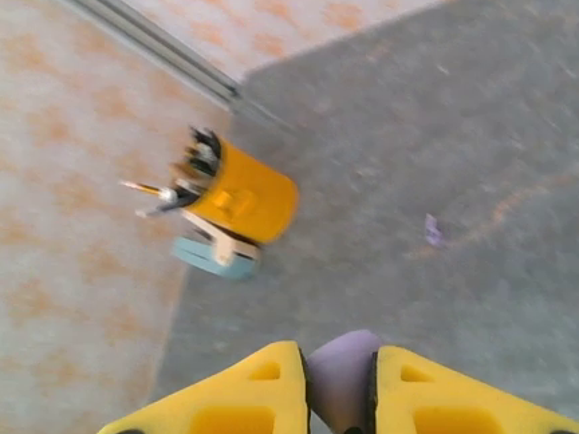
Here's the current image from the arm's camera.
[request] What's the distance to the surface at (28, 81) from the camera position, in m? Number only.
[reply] 0.70
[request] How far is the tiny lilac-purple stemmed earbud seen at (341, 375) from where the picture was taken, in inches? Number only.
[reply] 4
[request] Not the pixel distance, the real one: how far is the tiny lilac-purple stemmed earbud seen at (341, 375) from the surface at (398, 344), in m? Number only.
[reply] 0.40
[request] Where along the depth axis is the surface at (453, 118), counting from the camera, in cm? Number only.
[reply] 52
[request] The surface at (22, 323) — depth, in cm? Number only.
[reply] 68
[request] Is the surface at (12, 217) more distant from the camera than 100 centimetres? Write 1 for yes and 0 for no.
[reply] 0
